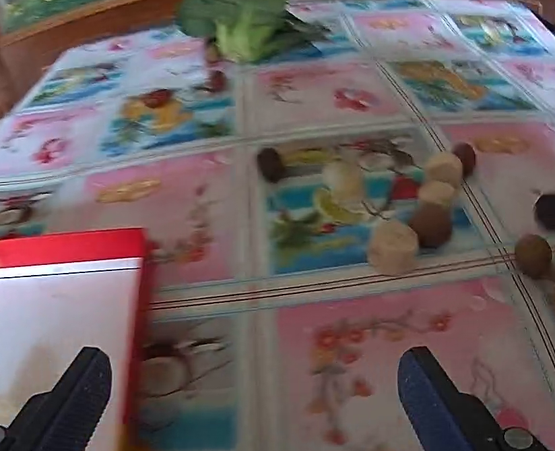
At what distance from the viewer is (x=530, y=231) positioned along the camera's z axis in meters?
0.223

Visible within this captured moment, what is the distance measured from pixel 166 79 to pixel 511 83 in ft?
1.251

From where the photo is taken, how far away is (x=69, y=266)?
0.226 metres

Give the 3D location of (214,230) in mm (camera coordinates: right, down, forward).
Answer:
(-38, 3, 252)

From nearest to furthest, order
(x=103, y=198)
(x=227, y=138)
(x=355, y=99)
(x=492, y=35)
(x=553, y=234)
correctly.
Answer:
(x=553, y=234) → (x=103, y=198) → (x=227, y=138) → (x=355, y=99) → (x=492, y=35)

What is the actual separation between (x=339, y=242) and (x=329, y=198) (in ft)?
0.127

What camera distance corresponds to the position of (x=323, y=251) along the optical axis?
0.756ft

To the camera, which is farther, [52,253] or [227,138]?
[227,138]

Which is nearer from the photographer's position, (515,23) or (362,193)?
(362,193)

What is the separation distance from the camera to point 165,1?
1099 millimetres

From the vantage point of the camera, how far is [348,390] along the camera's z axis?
169mm

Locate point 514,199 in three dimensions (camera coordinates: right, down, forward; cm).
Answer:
(15.8, -1.8, 24.5)

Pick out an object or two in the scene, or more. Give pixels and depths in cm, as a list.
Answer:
- desk [386, 371]: 17.3 cm

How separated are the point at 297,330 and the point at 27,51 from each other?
1409 millimetres

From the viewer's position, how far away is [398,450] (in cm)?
14.5

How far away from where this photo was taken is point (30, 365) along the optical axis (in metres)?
0.180

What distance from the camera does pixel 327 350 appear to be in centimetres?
18.5

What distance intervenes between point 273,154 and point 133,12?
1123 millimetres
